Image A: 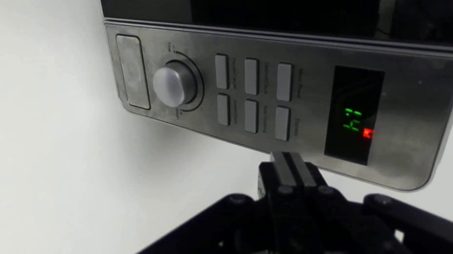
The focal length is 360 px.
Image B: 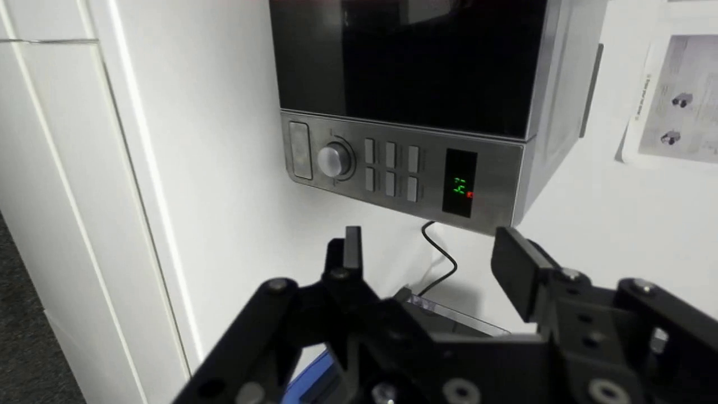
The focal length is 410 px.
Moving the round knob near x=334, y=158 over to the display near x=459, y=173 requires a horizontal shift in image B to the right.
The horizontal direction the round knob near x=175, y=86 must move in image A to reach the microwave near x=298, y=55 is right.
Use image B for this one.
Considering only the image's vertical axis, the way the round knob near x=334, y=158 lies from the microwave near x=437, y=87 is down.
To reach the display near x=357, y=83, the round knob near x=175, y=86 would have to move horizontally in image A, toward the right.
